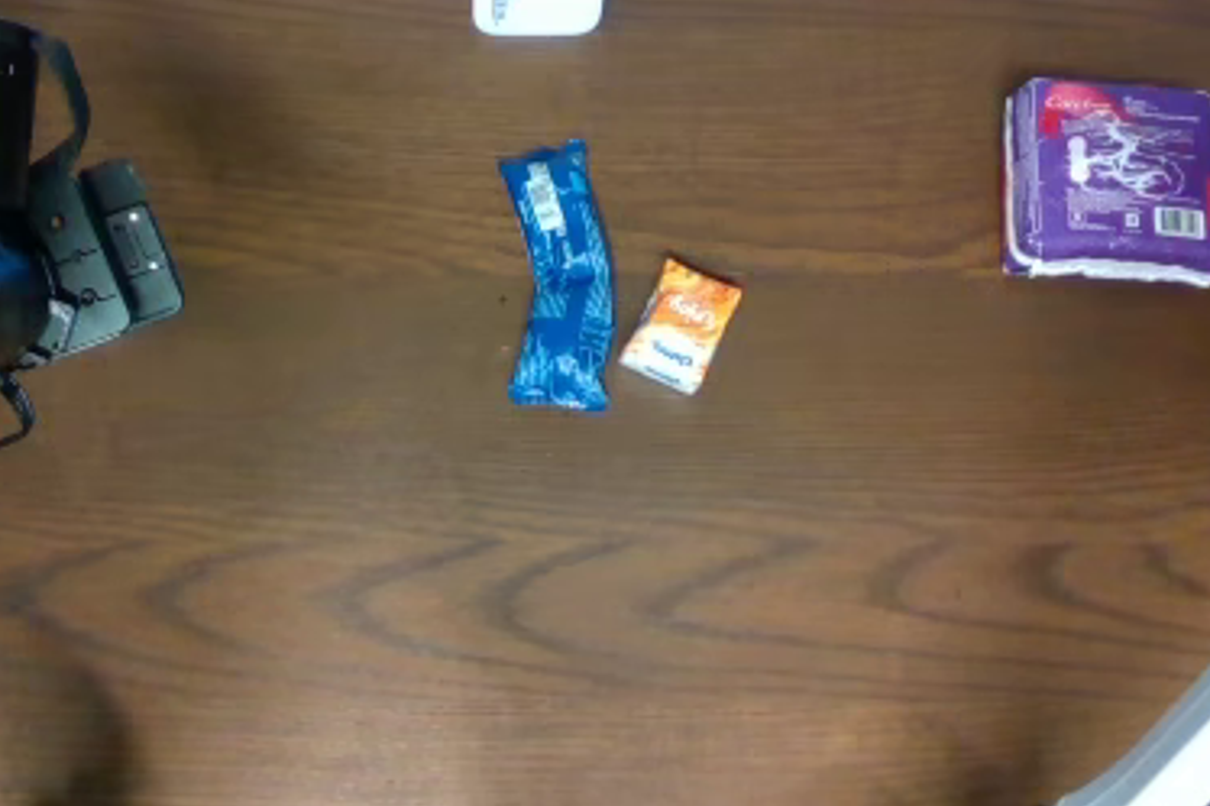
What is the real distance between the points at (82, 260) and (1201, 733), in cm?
50.0
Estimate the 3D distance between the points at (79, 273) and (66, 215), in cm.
2.3
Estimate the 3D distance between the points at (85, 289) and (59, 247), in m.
0.019
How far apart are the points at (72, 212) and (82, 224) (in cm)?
0.6
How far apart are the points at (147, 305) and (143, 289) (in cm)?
0.7
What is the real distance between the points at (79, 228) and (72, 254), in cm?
1.0
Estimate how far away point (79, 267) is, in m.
0.576
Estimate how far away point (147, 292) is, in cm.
59.9
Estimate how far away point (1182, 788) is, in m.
0.629
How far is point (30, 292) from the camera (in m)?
0.533
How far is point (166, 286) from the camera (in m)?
0.599
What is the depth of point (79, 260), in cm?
57.6
